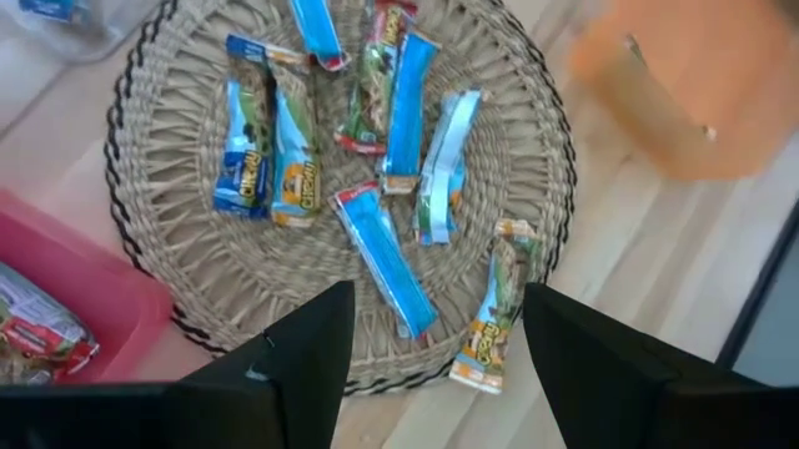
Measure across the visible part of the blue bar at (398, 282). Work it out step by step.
Physical size ≈ 11.3 cm
Opposite edges: (353, 196), (424, 330)
Apparent size = √((424 - 353)² + (330 - 196)²) = 152 px
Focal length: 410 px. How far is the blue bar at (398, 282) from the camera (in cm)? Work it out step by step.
Distance = focal length · physical size / apparent size = 410 · 11.3 / 152 = 30.5 cm
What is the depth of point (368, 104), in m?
0.304
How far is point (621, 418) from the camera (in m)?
0.066
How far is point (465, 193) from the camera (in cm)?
34.0
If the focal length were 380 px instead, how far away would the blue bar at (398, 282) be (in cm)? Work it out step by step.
Distance = focal length · physical size / apparent size = 380 · 11.3 / 152 = 28.2 cm
